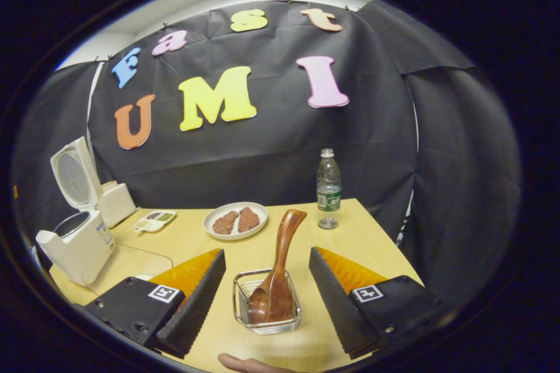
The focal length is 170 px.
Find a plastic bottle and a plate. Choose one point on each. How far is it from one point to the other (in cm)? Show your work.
Plastic bottle: at (327, 170), depth ~ 39.2 cm
Plate: at (235, 207), depth ~ 59.6 cm
Offset across the image ~ 28.4 cm
Depth offset = 59.6 - 39.2 = 20.4 cm
Straight-line distance = sqrt(offset across the image**2 + depth offset**2) = sqrt(28.4**2 + 20.4**2) = 35.0 cm
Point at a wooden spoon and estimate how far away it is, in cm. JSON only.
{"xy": [271, 289], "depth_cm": 16.6}
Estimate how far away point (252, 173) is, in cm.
73.0
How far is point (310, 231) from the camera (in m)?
0.433
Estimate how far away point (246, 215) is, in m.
0.537
